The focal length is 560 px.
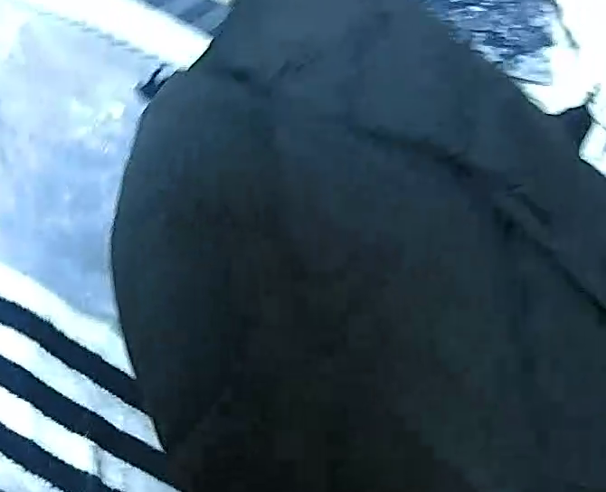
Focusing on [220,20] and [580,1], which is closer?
[220,20]

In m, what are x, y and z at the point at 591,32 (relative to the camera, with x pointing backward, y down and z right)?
(-0.847, -0.408, 0.518)

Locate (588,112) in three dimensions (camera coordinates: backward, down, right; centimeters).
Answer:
(-87.4, -25.9, 50.4)

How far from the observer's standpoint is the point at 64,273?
0.236 metres

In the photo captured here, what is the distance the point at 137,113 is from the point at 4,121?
0.284 feet

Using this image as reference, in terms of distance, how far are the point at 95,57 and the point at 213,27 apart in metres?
0.148

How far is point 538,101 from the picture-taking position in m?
0.879

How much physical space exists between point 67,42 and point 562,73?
813mm

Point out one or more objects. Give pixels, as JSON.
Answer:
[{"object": "dark quilted jacket", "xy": [377, 258]}]

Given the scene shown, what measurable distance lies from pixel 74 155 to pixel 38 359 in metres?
0.131

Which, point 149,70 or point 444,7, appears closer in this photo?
point 149,70

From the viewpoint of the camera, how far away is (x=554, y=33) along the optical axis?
0.850 metres

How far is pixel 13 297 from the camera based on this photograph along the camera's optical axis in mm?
214

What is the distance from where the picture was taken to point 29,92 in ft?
0.991

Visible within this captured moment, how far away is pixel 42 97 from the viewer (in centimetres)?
30.4

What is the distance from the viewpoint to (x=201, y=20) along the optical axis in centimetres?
47.3

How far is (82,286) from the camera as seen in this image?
23.6cm

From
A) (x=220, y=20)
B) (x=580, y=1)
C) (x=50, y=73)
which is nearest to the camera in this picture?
(x=50, y=73)
